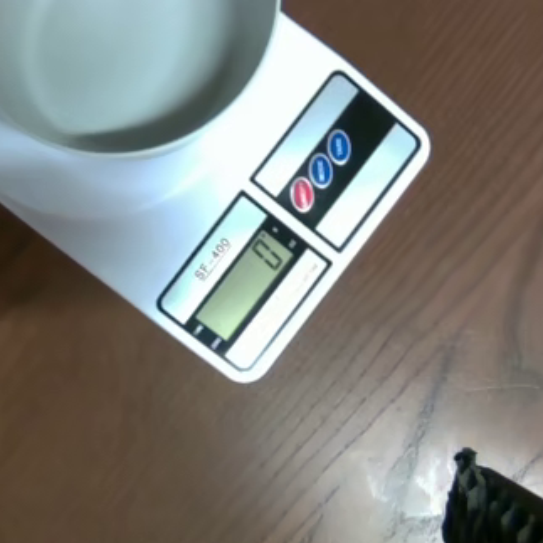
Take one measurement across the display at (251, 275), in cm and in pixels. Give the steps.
Physical size ≈ 5.2 cm
Edges: (210, 330), (278, 242)
Size in the image = √((278 - 210)² + (330 - 242)²) = 111 px
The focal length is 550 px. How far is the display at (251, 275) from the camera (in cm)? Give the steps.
Distance = focal length × physical size / size in the image = 550 × 5.2 / 111 = 25.8 cm
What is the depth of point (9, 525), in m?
0.270
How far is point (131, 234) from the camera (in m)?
0.252
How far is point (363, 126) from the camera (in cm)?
25.9
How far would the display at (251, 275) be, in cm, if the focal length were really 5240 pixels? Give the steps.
Distance = focal length × physical size / size in the image = 5240 × 5.2 / 111 = 245.5 cm
